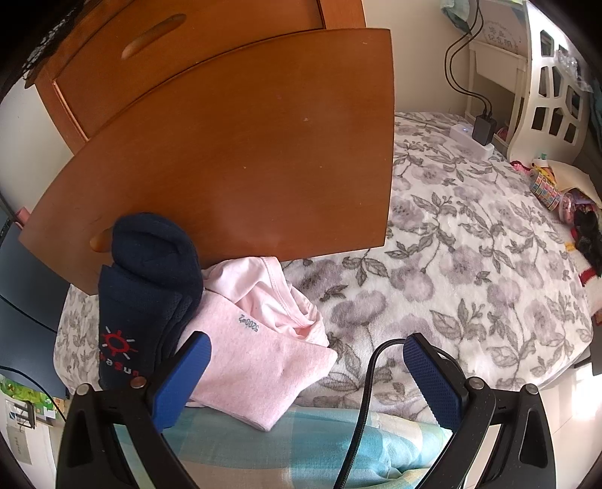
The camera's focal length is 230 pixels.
1. Please report the distance between the lens and the point at (350,219).
[A] 89 mm
[B] 146 mm
B
2. For my depth test, please say which of the point at (397,179) and the point at (318,324) is the farther object.
[A] the point at (397,179)
[B] the point at (318,324)
A
3. Could you estimate how far the point at (372,109) is from the camera?
[A] 284 mm
[B] 45 mm
[C] 154 mm
[D] 83 mm
D
